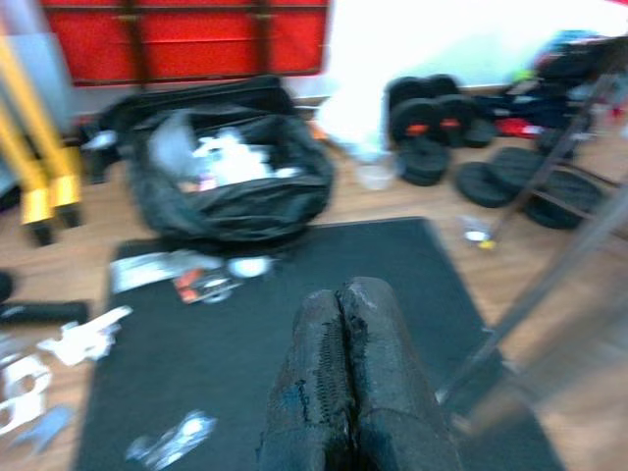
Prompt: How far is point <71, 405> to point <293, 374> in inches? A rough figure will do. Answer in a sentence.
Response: Between point <71, 405> and point <293, 374>, the distance is 34 in.

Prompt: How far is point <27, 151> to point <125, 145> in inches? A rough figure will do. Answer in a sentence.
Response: Between point <27, 151> and point <125, 145>, the distance is 13 in.

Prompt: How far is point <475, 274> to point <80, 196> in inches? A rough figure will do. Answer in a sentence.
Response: Between point <475, 274> and point <80, 196>, the distance is 43 in.

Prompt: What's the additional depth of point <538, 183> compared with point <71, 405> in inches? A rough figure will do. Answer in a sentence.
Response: The range offset of point <538, 183> beyond point <71, 405> is 13 in.

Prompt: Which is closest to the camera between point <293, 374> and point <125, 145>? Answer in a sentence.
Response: Between point <293, 374> and point <125, 145>, the one that comes first in depth is point <293, 374>.

